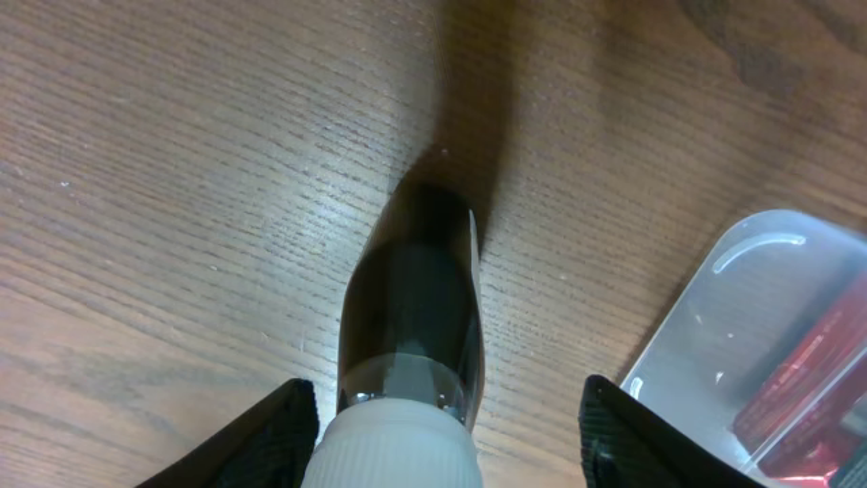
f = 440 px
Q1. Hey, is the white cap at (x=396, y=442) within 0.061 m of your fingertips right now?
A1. Yes

